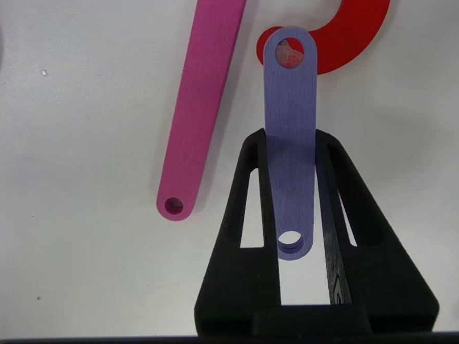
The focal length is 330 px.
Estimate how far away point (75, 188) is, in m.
0.17
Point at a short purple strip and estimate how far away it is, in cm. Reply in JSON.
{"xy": [289, 102], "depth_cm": 11.2}
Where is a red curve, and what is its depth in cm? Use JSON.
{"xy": [358, 29], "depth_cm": 13.5}
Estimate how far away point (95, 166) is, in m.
0.16
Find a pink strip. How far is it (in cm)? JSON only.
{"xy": [206, 91], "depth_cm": 14.6}
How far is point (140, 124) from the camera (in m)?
0.16
